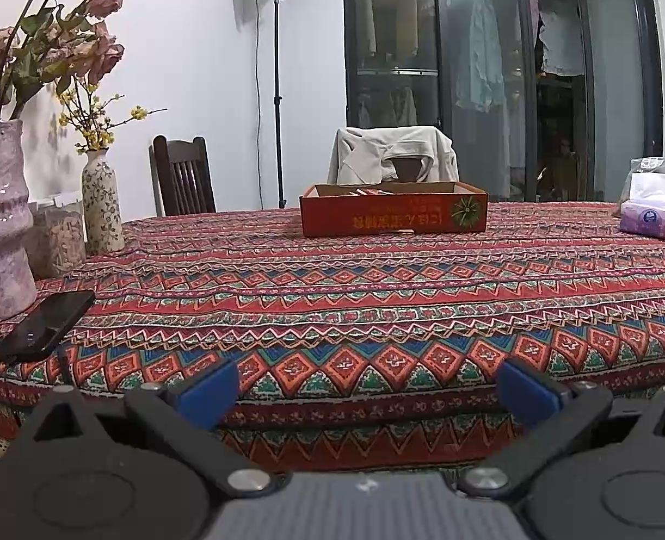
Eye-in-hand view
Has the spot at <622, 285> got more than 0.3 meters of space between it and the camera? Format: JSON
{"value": true}
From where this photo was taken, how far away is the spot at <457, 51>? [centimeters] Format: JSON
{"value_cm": 228.6}
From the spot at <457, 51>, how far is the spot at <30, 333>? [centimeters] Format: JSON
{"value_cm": 269.8}
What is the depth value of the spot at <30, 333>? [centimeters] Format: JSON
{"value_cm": 33.2}
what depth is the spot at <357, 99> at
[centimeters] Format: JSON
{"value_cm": 223.6}
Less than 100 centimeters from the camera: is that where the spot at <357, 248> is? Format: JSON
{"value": true}
